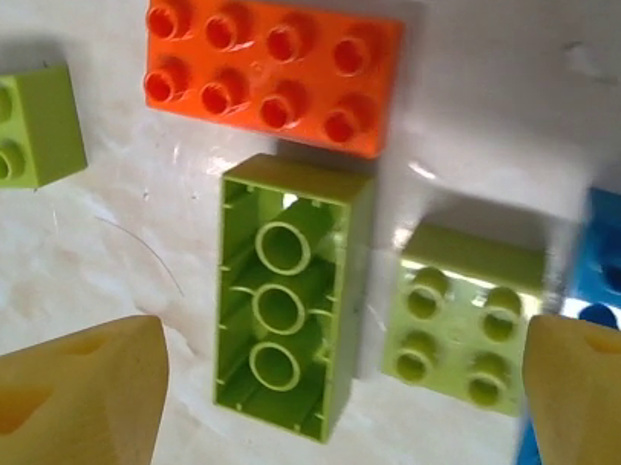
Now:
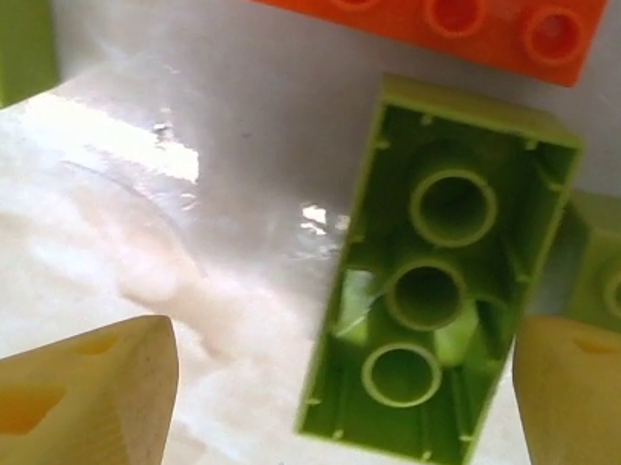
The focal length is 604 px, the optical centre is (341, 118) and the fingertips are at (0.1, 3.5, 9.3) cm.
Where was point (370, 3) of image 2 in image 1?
[225, 113]
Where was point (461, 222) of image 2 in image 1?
[292, 257]
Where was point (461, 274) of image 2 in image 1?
[296, 294]
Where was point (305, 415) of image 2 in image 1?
[216, 391]
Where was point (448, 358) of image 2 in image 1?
[306, 356]
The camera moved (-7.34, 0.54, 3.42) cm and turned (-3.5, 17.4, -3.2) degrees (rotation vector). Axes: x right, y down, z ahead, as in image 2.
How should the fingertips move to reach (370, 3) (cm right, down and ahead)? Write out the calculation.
Same point in image 1: (225, 113)
Lens distortion: small
Without the rotation = (225, 113) rotated by (3.5, -17.4, 3.2) degrees = (17, 60)
Parallax in x = 17 − 370 = -353 px
Pixels from centre = 17 − 341 = -324 px
Depth = (focal length × move right − pixels from centre × move ahead) / parallax = (604 × (-7.34) − (-324) × 3.42) / (-353) = (-4433.36 − (-1108.08)) / (-353) = -3325.28 / (-353) = 9.4 cm
Right of the camera = (x − centre x) × depth / focal length = (370 − 341) × 9.4 / 604 = 0.5 cm
Down from the camera = (y − centre y) × depth / focal length = (3 − 118) × 9.4 / 604 = -1.8 cm
From the fingertips = (right, down, depth) − fingertips = (0.5, -1.8, 9.4) − (0.1, 3.5, 9.3) = (0.4, -5.3, 0.1) cm
Is that point where the fingertips would close? no
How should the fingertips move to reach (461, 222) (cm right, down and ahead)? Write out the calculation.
Same point in image 1: (292, 257)
Lens distortion: small
Without the rotation = (292, 257) rotated by (3.5, -17.4, 3.2) degrees = (91, 219)
Parallax in x = 91 − 461 = -370 px
Pixels from centre = 91 − 341 = -250 px
Depth = (focal length × move right − pixels from centre × move ahead) / parallax = (604 × (-7.34) − (-250) × 3.42) / (-370) = (-4433.36 − (-855)) / (-370) = -3578.36 / (-370) = 9.7 cm
Right of the camera = (x − centre x) × depth / focal length = (461 − 341) × 9.7 / 604 = 1.9 cm
Down from the camera = (y − centre y) × depth / focal length = (222 − 118) × 9.7 / 604 = 1.7 cm
From the fingertips = (right, down, depth) − fingertips = (1.9, 1.7, 9.7) − (0.1, 3.5, 9.3) = (1.8, -1.8, 0.4) cm
Is that point where the fingertips would close? maybe
